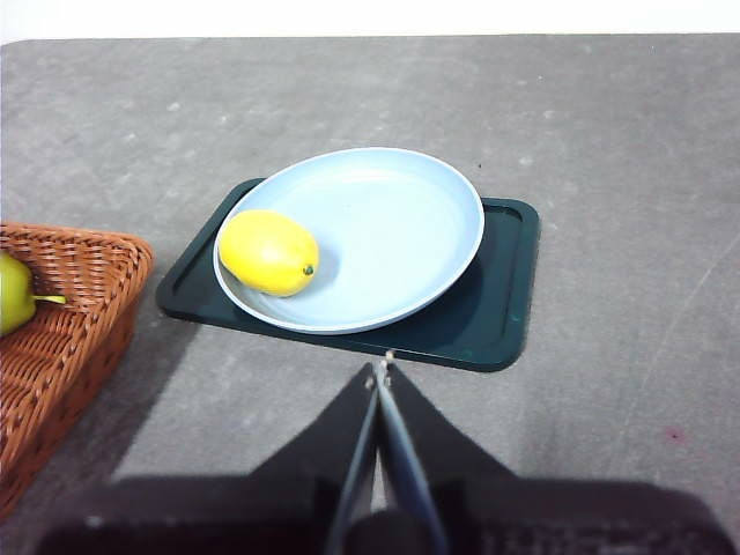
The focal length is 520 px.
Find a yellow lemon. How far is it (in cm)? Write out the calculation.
Pixel: (268, 253)
Edges: (223, 229), (313, 274)
Apparent span = √((313 − 223)² + (274 − 229)²) = 101 px
Real span ≈ 7.0 cm
Distance = focal length × real span ÷ apparent span = 520 × 7.0 ÷ 101 = 36.0 cm
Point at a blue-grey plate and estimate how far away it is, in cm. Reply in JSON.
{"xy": [393, 231], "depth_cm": 40.4}
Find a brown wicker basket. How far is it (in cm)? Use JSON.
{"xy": [69, 313], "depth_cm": 38.5}
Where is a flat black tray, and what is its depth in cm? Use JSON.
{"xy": [486, 313], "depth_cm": 34.6}
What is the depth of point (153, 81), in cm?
68.4
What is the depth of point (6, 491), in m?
0.274
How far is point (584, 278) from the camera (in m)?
0.366
